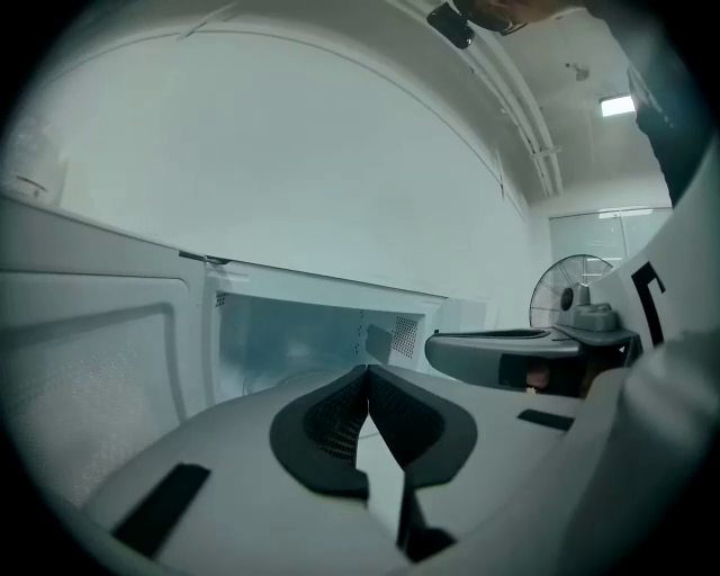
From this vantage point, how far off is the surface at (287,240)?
0.455 m

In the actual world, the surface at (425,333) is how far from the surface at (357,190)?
0.512 m

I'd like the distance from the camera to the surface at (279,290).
0.170 m

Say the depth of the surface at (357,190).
0.547 m

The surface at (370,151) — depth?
0.570 m

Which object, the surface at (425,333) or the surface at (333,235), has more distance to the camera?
The surface at (333,235)

